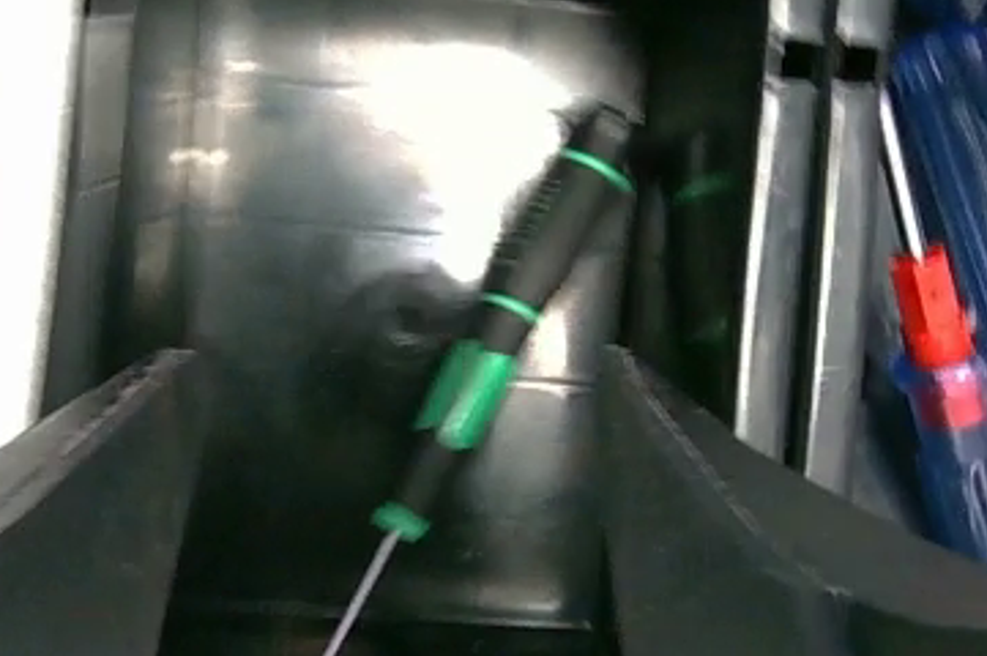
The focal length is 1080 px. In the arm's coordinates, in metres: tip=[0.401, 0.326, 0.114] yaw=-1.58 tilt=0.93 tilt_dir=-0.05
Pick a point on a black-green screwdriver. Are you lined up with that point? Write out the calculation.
Black-green screwdriver: at (583, 179)
Where the gripper would land, going straight down: (387, 352)
Offset right in the image: about 0.042 m
Offset up in the image: about 0.038 m
Image right, in the arm's axes = (cos(yaw), sin(yaw)) = (cos(-1.58), sin(-1.58)) = (-0.009, -1.000)
Image up, in the arm's axes = (-sin(yaw), cos(yaw)) = (1.000, -0.009)
Move = offset right * image right + offset up * image up = 0.042 * (-0.009, -1.000) + 0.038 * (1.000, -0.009) = (0.038, -0.042) m
New position = tip + move = (0.401, 0.326) + (0.038, -0.042) = (0.439, 0.284) m
Length of the move = sqrt(0.038^2 + (-0.042)^2) = 0.057 m
Lined up (within 0.02 m)? 0.057 >= 0.02, so no
